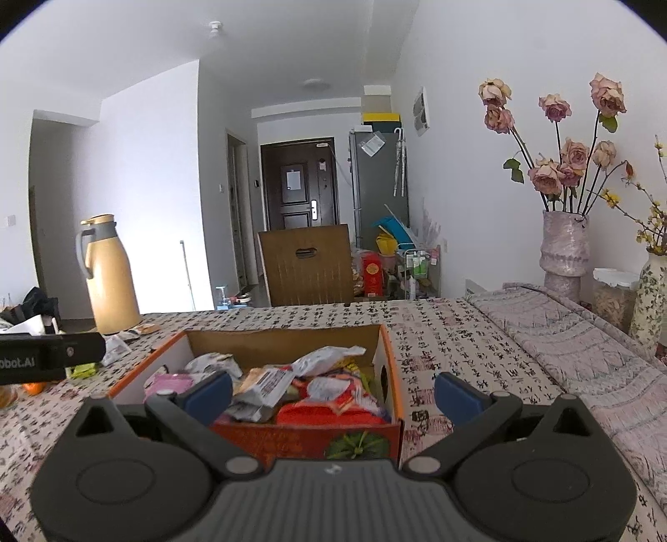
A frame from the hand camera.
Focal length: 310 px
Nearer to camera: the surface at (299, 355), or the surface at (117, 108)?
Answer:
surface at (299, 355)
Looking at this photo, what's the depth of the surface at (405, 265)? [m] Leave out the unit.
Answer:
2.09
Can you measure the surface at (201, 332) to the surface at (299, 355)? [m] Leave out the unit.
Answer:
0.17
